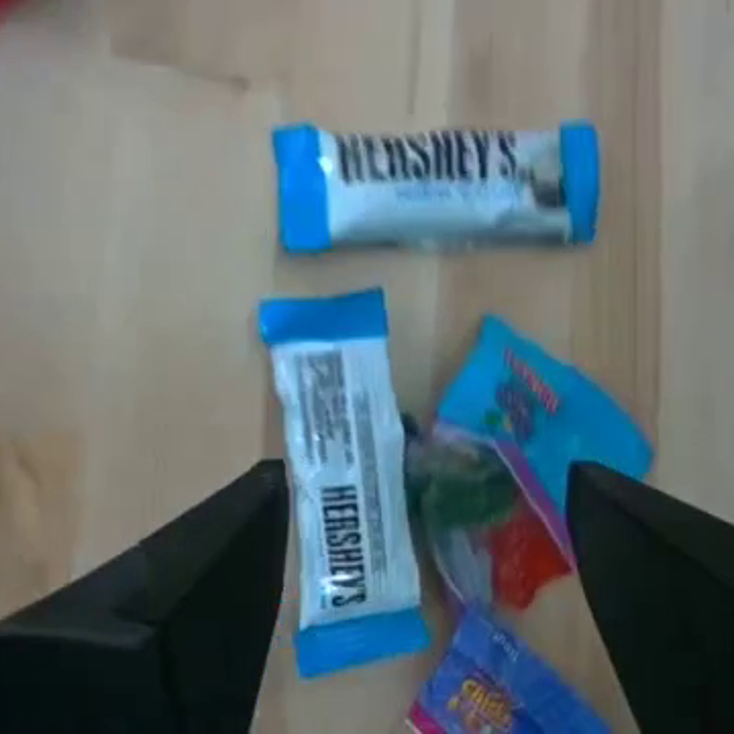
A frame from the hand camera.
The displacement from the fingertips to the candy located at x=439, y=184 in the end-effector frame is 0.008 m to the right, 0.043 m up and 0.084 m forward.
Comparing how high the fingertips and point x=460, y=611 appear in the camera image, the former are higher.
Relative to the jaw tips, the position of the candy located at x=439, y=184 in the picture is higher.
